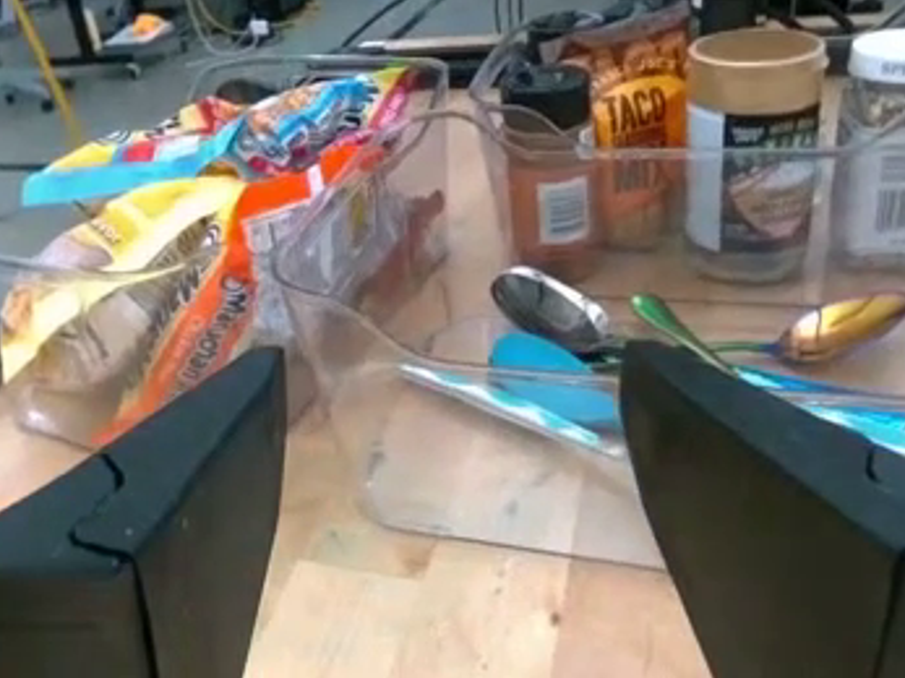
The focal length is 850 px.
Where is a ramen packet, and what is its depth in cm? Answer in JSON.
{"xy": [262, 139], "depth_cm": 36.2}
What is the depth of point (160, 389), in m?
0.343
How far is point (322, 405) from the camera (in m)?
0.372
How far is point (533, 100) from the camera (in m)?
0.399
